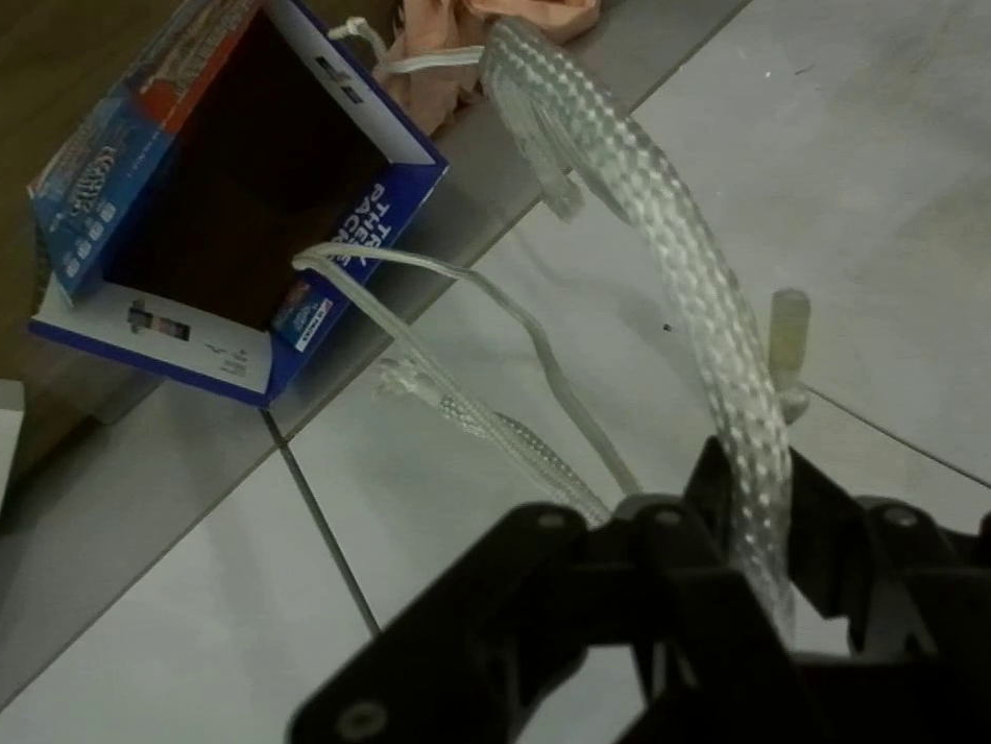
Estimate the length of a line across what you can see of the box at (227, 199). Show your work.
Real size ≈ 25.9 cm
Endpoints: (103, 355), (346, 51)
Size in pixels = sqrt((346 - 103)^2 + (355 - 51)^2) = 389 px
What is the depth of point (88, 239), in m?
0.484
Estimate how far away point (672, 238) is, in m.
0.148
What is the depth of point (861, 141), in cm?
49.5
